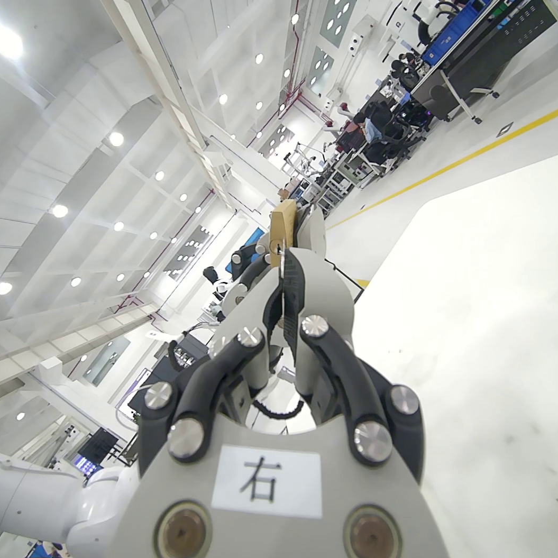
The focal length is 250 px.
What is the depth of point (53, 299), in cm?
423.4
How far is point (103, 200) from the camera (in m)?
3.962
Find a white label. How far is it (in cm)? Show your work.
Location: (254, 479)
Edge pixels: (216, 476), (321, 486)
Size in pixels = sqrt((321 - 216)^2 + (486 - 476)^2) = 105 px
Real size: about 2.3 cm
Distance = focal length * real size / size in pixels = 250 * 2.3 / 105 = 5.5 cm
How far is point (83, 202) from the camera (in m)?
3.617
